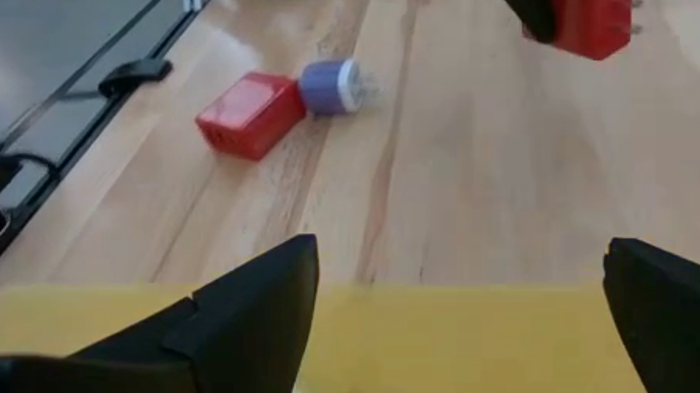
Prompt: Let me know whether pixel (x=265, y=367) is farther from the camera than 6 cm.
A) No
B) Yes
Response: B

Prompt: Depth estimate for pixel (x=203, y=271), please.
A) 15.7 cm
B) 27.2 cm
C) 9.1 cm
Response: B

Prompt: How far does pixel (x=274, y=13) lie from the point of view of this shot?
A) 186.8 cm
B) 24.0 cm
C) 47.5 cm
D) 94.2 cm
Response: C

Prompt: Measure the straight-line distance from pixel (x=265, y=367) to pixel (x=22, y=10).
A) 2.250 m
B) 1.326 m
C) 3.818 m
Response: C

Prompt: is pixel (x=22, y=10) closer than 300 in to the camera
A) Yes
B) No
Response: A

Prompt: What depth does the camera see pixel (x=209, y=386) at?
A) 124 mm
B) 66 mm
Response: B

